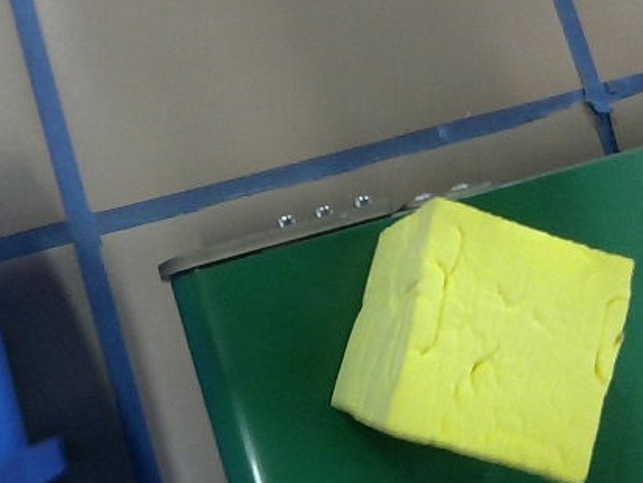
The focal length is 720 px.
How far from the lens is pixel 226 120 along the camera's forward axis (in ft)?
1.038

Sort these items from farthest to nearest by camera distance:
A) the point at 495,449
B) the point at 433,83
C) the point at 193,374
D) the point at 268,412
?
the point at 433,83
the point at 193,374
the point at 268,412
the point at 495,449

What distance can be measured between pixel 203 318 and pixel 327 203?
9.7 cm

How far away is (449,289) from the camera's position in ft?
0.656

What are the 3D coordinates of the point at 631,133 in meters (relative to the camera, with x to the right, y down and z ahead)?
(0.145, -0.051, 0.340)

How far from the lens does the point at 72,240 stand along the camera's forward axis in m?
0.300

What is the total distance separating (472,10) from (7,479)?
0.275 m

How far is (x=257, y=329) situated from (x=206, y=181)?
3.71 inches

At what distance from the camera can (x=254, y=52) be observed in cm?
32.3

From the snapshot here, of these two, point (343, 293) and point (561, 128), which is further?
point (561, 128)

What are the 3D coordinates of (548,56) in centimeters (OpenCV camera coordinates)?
(10.6, -8.6, 34.1)

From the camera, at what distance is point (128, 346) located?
11.65 inches

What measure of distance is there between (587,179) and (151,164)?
17.6cm

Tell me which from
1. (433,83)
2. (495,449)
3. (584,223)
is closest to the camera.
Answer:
(495,449)

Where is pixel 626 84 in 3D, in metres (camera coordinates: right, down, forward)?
(0.144, -0.074, 0.344)

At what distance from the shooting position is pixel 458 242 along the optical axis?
0.664 ft

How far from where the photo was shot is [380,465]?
9.35 inches

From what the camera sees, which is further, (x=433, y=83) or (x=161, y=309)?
(x=433, y=83)

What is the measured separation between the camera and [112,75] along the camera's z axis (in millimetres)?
313

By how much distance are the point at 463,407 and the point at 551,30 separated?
218 millimetres

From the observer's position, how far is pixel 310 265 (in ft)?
0.802

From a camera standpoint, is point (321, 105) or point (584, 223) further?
point (321, 105)

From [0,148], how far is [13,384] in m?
0.098
